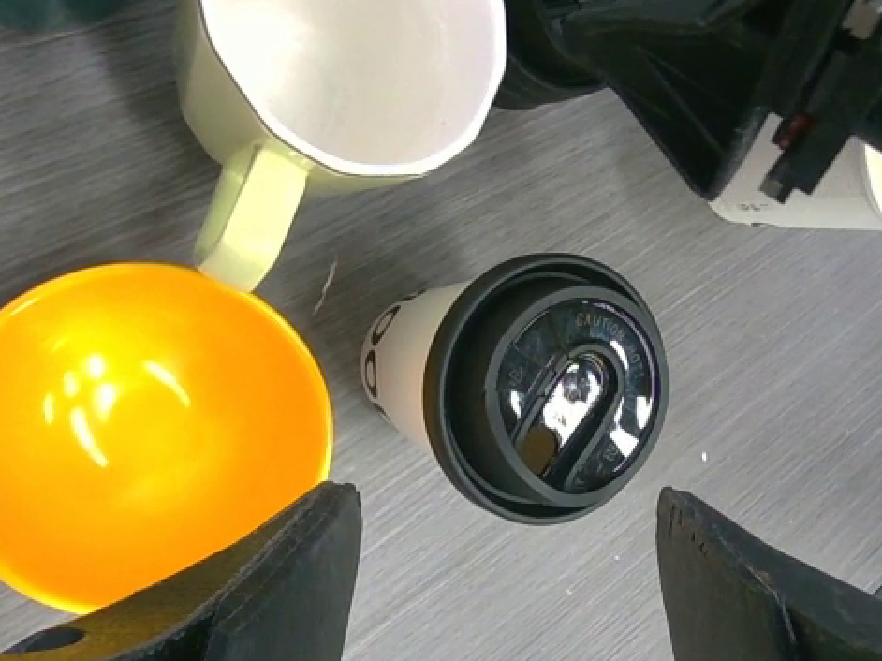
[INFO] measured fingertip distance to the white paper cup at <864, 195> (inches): 10.0
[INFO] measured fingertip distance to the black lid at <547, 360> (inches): 3.2
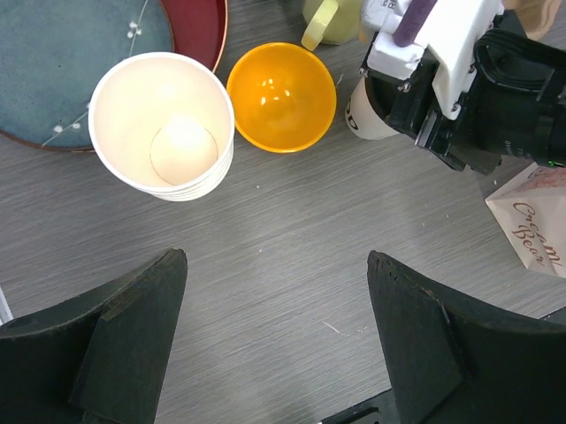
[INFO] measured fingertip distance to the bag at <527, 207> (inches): 14.5
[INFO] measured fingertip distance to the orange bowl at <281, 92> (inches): 11.0
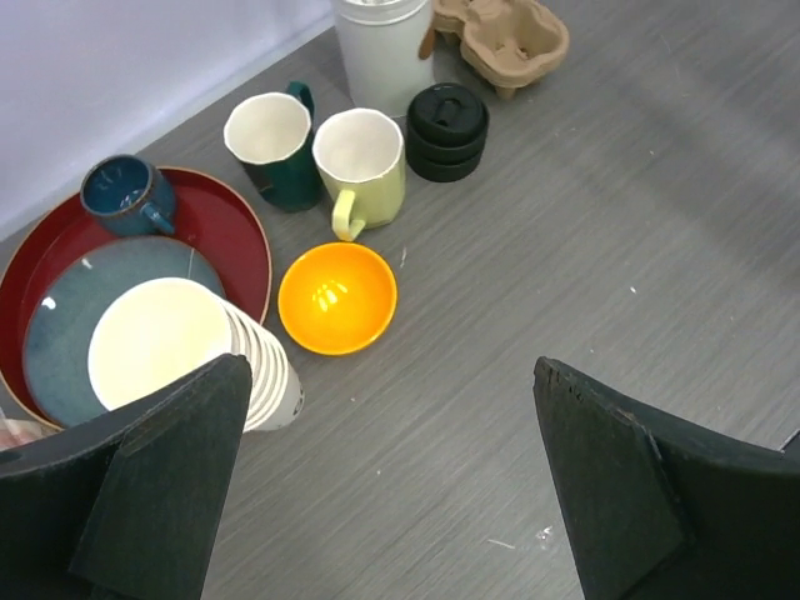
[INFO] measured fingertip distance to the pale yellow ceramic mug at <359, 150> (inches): 13.9
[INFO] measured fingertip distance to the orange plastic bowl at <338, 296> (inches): 13.6
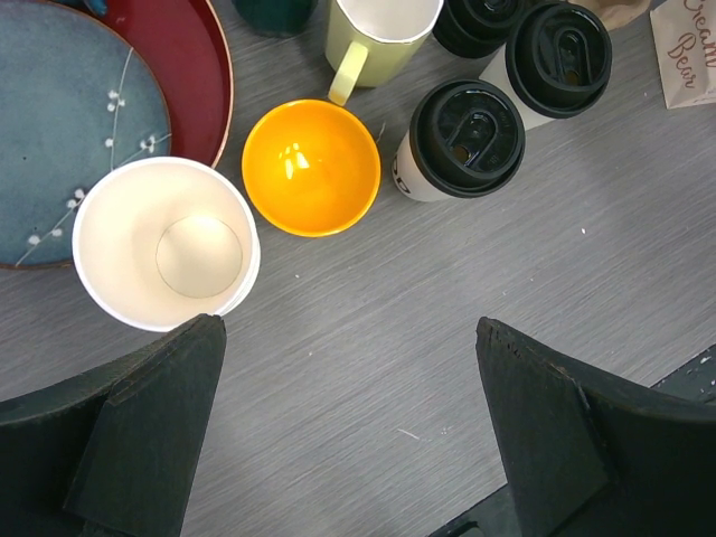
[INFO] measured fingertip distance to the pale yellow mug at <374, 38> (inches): 9.6
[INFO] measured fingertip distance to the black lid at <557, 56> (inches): 11.5
